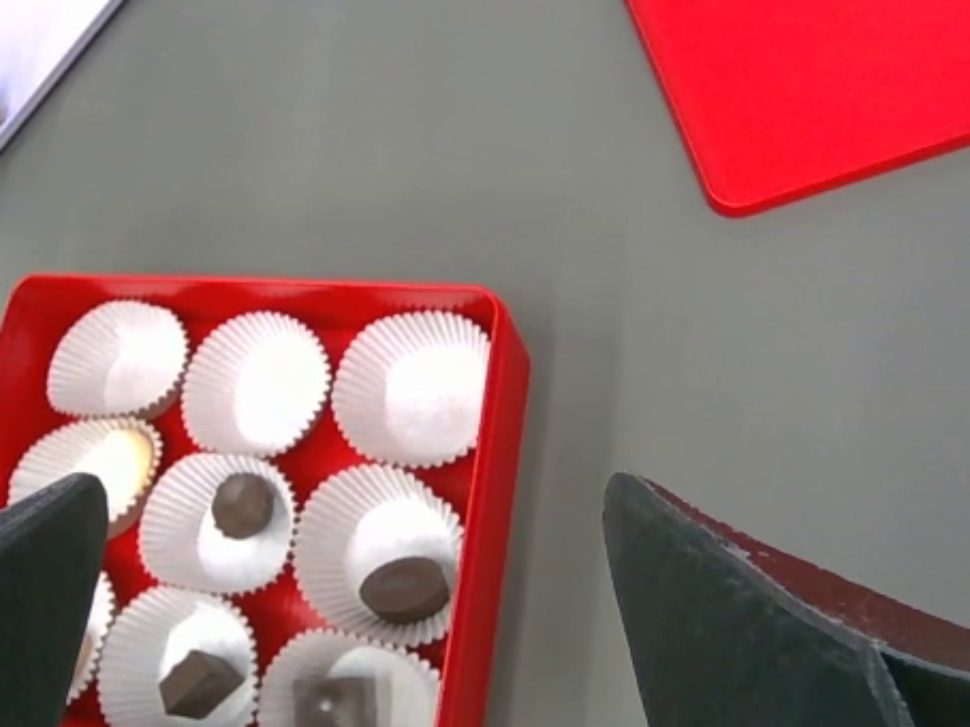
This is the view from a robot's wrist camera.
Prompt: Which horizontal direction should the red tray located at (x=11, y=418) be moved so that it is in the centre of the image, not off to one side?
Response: right

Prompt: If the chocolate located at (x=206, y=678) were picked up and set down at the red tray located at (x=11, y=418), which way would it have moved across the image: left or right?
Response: left

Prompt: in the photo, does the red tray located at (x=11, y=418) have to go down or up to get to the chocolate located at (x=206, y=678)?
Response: down

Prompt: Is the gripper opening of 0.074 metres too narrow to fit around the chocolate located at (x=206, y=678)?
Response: no

